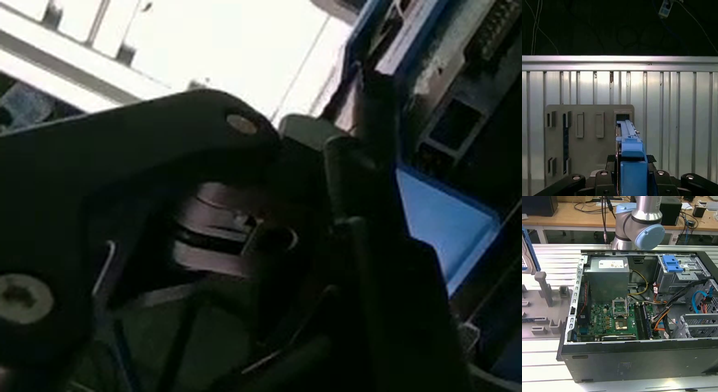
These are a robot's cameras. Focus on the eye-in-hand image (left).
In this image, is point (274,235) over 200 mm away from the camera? no
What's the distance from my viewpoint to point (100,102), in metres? The camera is 0.416 m from point (100,102).
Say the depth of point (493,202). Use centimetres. About 12.2 cm.
